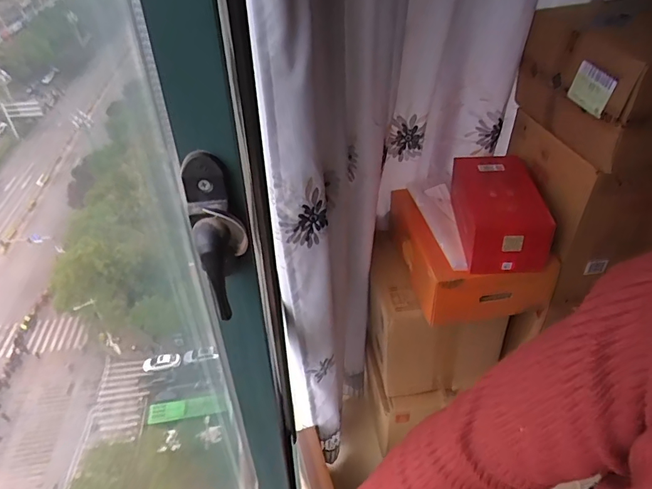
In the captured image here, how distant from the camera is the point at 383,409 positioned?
1.210 meters

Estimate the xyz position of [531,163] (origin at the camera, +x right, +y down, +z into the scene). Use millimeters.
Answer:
(480, -189, 1029)

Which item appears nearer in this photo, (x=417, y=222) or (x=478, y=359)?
(x=417, y=222)

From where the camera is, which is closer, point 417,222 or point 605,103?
point 605,103

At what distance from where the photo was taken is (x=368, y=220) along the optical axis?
3.739 ft

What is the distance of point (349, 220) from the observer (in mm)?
1095

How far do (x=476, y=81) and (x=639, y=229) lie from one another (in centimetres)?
49.3

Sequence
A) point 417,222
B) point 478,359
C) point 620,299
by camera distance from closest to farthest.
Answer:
point 620,299 → point 417,222 → point 478,359

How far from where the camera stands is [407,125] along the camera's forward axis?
3.447 ft

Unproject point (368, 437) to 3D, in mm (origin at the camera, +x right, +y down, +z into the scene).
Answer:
(141, 629, 1474)

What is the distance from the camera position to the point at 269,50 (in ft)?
2.032

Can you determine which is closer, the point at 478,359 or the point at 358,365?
the point at 478,359

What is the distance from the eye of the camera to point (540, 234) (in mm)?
878

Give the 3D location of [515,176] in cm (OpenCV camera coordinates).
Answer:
(42.7, -15.4, 100.1)

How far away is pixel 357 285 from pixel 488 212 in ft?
1.515

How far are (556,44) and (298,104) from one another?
21.55 inches

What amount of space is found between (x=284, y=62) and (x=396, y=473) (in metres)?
0.530

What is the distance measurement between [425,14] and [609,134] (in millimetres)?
487

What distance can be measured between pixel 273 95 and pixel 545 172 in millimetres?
660

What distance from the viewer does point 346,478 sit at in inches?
52.43

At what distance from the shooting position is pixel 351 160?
985 mm

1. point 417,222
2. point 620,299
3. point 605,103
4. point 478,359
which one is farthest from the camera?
point 478,359

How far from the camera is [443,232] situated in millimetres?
1023
